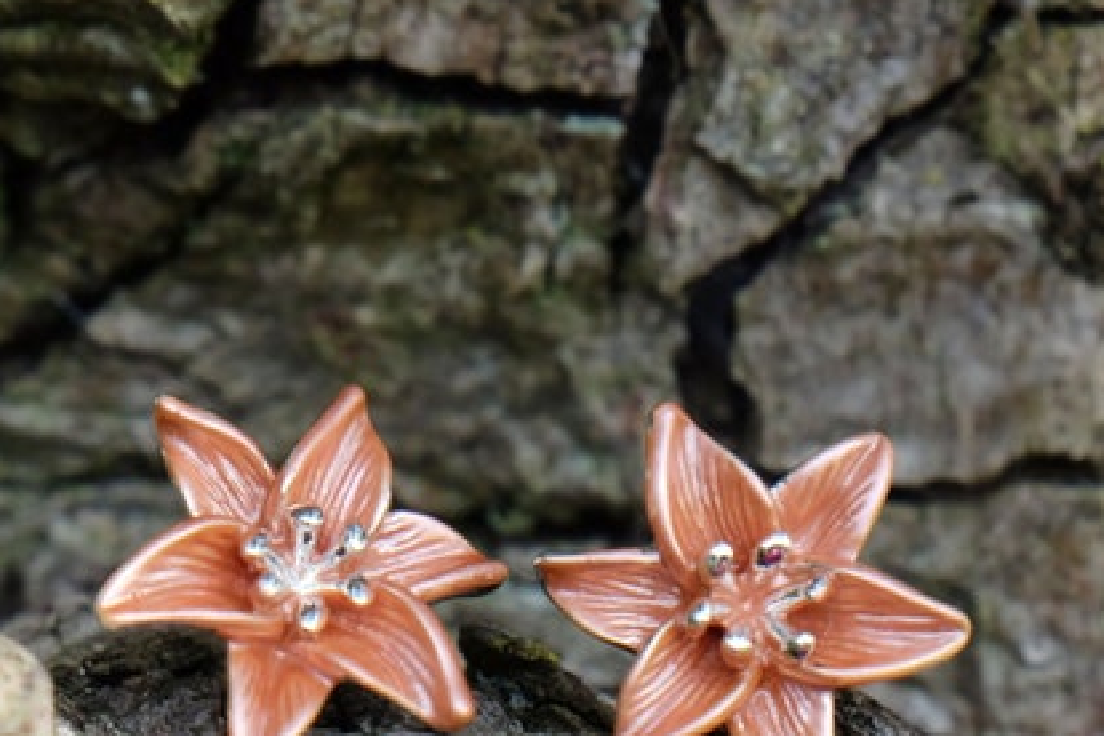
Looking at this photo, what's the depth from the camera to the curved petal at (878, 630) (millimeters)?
120 millimeters

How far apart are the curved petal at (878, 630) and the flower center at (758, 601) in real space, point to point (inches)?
0.2 inches

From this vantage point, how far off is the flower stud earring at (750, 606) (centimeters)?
12.0 centimeters

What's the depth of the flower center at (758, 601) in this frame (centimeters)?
12.0 centimeters

